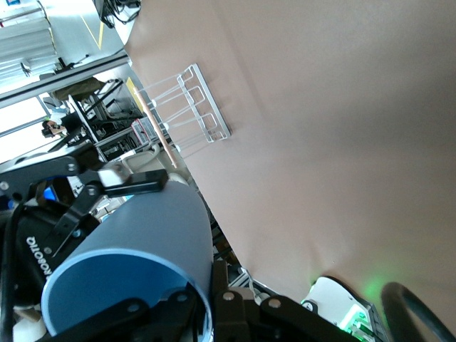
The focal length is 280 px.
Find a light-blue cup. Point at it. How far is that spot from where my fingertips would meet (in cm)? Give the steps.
Where the fingertips would meet: at (211, 272), depth ≈ 16.4 cm
Light-blue cup: at (152, 247), depth ≈ 12.3 cm
Ahead = object depth − fingertip depth = 12.3 − 16.4 = -4.1 cm
Right of the fingertips ≈ -2.4 cm
Down from the fingertips ≈ -2.6 cm
Total distance = √(ahead² + right² + down²) = √((-4.1)² + (-2.4)² + (-2.6)²) = 5.4 cm
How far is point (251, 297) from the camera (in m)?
0.127
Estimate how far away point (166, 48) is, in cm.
85.5
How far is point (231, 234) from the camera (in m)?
1.198
